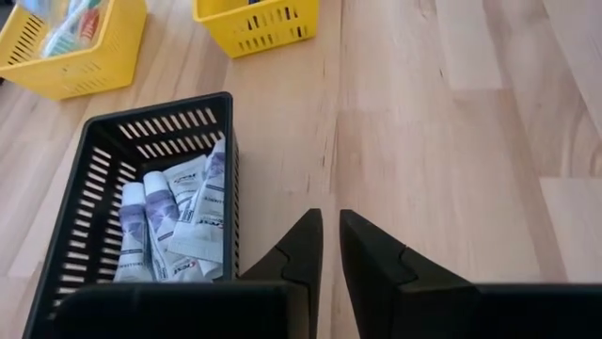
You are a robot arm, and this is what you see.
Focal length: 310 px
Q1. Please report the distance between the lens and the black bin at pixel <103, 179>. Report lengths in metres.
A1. 0.221

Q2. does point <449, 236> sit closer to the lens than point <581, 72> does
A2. Yes

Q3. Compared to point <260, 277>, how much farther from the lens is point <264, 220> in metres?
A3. 0.162

